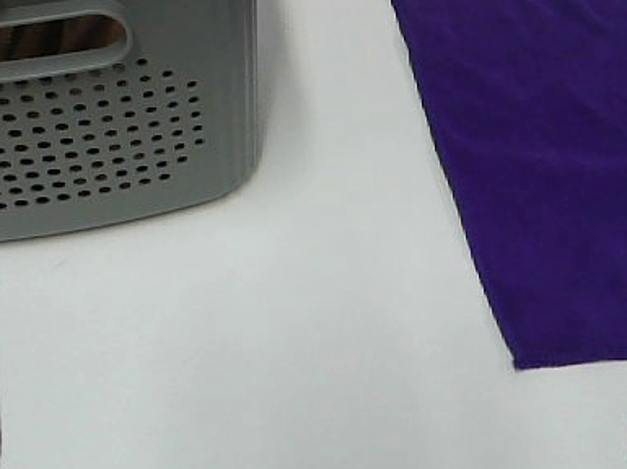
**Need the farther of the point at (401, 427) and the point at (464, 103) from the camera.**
point at (464, 103)

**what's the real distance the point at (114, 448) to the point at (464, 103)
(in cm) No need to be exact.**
29

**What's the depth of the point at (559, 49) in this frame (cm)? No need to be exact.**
54

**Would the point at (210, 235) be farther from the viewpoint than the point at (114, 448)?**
Yes.

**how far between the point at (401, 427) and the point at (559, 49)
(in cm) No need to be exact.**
30

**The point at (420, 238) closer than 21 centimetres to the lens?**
No.

